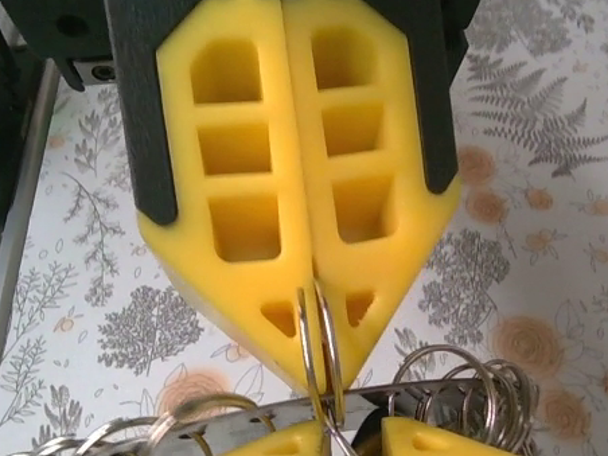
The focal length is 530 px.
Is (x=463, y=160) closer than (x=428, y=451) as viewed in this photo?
No

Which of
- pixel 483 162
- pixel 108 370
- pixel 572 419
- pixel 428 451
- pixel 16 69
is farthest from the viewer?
pixel 16 69

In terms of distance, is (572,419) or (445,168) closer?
(445,168)

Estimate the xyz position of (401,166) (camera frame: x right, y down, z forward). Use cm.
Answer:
(1.6, -1.0, 8.5)

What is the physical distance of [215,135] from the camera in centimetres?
8.3

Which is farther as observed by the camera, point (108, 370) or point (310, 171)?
point (108, 370)

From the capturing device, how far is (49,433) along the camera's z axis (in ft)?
0.968

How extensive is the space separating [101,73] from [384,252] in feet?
0.281

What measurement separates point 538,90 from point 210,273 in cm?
42.7

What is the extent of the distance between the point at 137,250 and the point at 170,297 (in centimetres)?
4.7

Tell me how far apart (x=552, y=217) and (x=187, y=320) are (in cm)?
25.3

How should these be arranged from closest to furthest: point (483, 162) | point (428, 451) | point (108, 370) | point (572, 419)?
1. point (428, 451)
2. point (572, 419)
3. point (108, 370)
4. point (483, 162)

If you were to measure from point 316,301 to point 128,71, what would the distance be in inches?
1.77

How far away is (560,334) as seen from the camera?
30.0 centimetres

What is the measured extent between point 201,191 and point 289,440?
0.040 metres

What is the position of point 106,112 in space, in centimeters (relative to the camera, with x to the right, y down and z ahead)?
(-16.3, -9.6, 45.4)

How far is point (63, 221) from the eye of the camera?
387mm

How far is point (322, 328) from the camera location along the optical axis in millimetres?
81

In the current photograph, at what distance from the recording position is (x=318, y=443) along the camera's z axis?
0.078m

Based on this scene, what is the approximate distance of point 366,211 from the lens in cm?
9.1

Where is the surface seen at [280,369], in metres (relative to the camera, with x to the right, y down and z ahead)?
(-0.004, 0.023, 0.084)

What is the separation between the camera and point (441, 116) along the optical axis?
86mm

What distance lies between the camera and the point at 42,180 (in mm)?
412
